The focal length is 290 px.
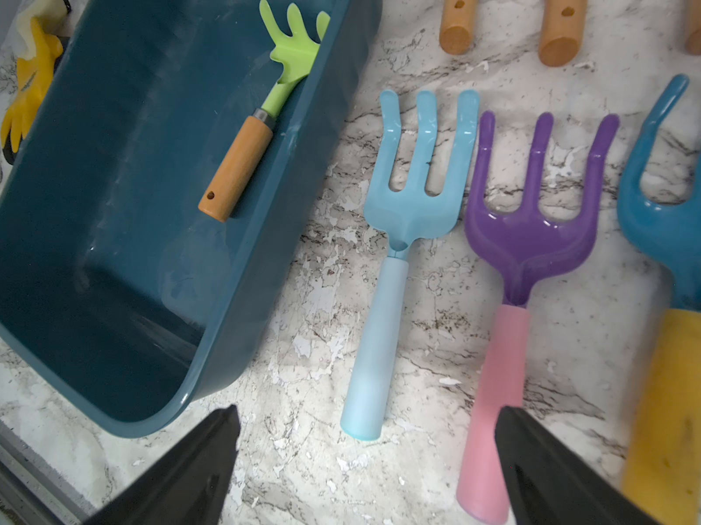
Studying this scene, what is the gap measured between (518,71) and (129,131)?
1.079 ft

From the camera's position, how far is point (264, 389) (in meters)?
0.219

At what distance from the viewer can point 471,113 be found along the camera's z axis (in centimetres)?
18.4

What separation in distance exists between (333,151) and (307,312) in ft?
0.372

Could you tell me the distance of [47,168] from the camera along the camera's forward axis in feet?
0.790

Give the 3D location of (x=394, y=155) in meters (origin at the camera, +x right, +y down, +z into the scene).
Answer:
(0.033, -0.073, 0.214)

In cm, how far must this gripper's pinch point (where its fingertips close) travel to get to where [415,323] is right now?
10.5

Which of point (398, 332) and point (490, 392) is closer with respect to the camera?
point (490, 392)

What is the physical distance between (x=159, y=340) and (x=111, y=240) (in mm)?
110

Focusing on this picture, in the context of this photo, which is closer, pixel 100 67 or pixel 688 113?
pixel 688 113

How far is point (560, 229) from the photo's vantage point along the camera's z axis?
6.52 inches

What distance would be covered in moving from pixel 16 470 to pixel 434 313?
42.7 cm

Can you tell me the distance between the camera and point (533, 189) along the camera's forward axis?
0.177 meters

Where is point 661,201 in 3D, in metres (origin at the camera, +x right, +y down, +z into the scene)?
(0.174, -0.032, 0.159)

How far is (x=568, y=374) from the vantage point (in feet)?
0.526

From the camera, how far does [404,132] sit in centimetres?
21.7

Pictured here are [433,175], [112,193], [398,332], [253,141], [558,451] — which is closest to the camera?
[558,451]

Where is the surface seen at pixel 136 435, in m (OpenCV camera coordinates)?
(-0.114, 0.086, 0.161)

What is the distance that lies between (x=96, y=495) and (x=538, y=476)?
344mm

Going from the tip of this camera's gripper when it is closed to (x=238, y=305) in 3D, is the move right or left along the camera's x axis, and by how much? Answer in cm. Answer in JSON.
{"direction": "left", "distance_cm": 6.4}

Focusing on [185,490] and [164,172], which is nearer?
[185,490]

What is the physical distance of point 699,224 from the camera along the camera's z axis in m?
0.145

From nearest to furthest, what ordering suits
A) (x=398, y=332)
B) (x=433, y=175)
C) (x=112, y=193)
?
(x=398, y=332) < (x=433, y=175) < (x=112, y=193)

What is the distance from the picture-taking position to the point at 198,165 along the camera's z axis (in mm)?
272

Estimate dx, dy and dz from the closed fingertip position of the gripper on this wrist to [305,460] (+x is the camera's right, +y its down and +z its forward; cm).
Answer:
(-3.4, 7.5, 10.6)

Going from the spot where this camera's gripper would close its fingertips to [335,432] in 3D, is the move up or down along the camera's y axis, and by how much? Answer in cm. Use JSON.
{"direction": "down", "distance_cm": 5.5}
